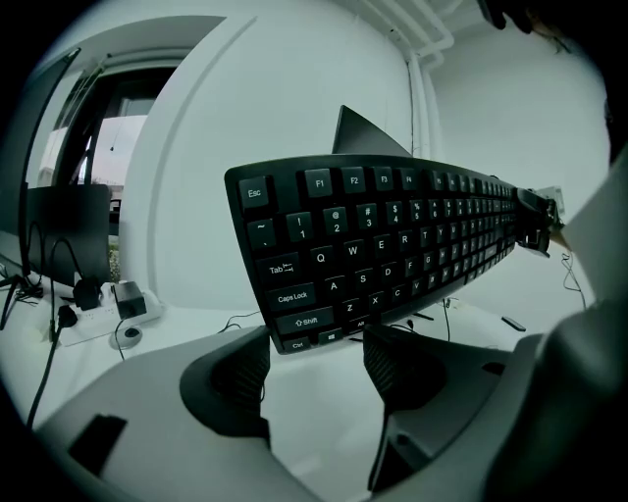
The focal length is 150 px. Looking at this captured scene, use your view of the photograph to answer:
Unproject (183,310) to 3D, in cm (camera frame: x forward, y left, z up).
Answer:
(25.6, 30.1, -13.1)

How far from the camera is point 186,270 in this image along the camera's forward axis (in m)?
0.310

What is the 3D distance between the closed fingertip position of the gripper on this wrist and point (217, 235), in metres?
0.361

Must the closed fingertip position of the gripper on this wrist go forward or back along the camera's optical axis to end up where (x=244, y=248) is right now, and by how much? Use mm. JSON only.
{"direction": "back", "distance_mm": 28}

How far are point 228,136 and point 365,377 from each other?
2.031 feet

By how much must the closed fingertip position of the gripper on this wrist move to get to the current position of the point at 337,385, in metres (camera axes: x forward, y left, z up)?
(0.070, -0.023, -0.150)

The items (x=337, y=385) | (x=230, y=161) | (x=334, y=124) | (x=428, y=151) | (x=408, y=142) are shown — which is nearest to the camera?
(x=337, y=385)

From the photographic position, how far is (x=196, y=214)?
0.308 meters

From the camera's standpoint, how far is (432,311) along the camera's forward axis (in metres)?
0.489

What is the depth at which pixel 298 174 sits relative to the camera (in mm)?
80

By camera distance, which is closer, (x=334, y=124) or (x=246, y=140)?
(x=246, y=140)

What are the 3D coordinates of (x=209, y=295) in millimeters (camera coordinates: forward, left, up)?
(305, 257, -104)

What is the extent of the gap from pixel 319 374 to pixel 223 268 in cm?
32.4

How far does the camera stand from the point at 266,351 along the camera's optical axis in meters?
0.078

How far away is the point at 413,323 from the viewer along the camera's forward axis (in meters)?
0.391

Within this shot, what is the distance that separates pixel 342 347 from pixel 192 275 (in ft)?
1.307

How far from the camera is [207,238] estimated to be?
32.8cm

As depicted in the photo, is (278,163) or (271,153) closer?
(278,163)

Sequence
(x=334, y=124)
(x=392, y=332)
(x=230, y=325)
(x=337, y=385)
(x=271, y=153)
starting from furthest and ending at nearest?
(x=334, y=124)
(x=271, y=153)
(x=230, y=325)
(x=337, y=385)
(x=392, y=332)

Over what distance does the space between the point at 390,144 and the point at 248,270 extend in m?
0.384

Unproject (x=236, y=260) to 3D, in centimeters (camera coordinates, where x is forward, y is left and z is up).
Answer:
(36.1, 20.8, -2.1)

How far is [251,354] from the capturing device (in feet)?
0.202

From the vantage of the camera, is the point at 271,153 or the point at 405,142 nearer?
the point at 271,153

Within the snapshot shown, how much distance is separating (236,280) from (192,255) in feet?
0.460

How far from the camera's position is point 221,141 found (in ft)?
0.979

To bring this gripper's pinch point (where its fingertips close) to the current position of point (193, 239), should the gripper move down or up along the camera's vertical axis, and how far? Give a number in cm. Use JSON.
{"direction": "up", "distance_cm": 8.5}

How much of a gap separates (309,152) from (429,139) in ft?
2.434
